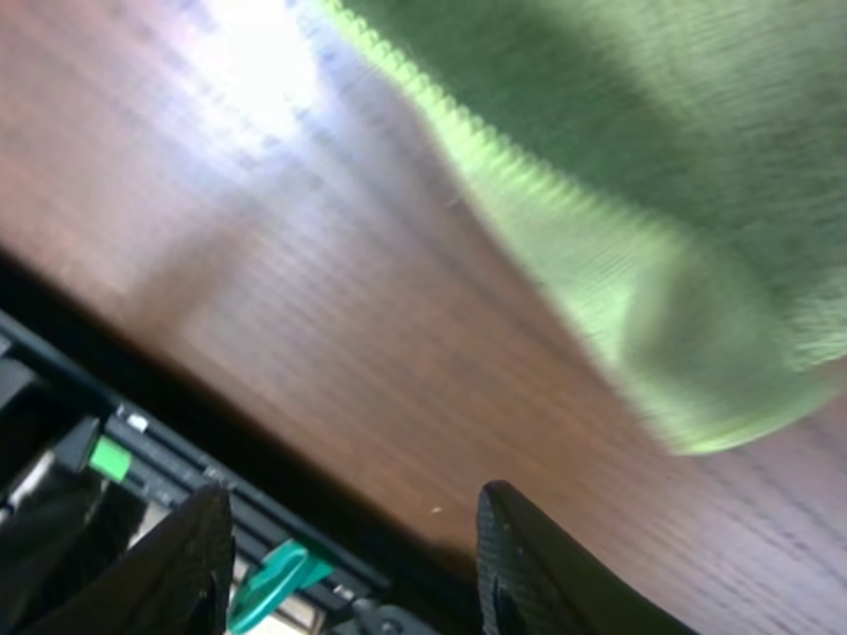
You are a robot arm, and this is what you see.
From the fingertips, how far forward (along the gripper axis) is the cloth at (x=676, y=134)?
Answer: 5 cm in the pointing direction.
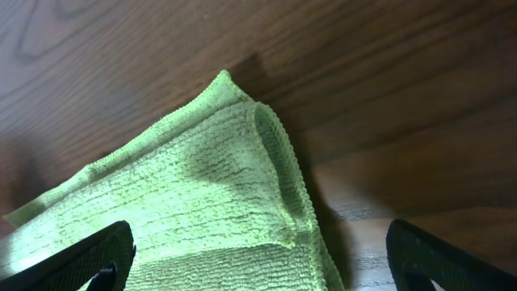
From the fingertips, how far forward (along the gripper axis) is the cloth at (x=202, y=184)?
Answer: 4 cm in the pointing direction.
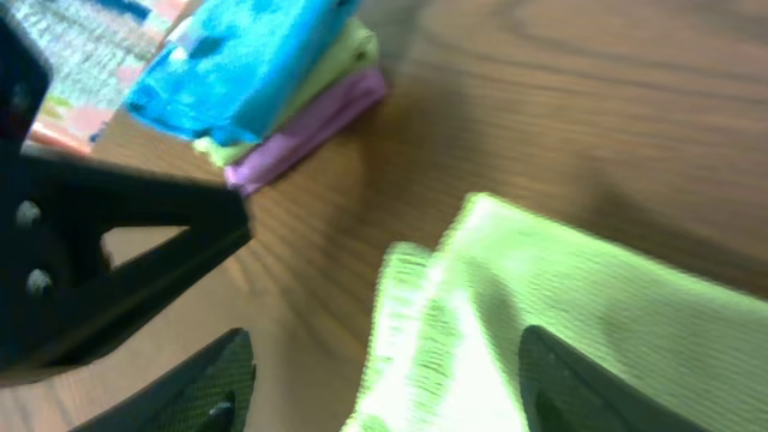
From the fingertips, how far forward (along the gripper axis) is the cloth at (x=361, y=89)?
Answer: 22 cm in the pointing direction.
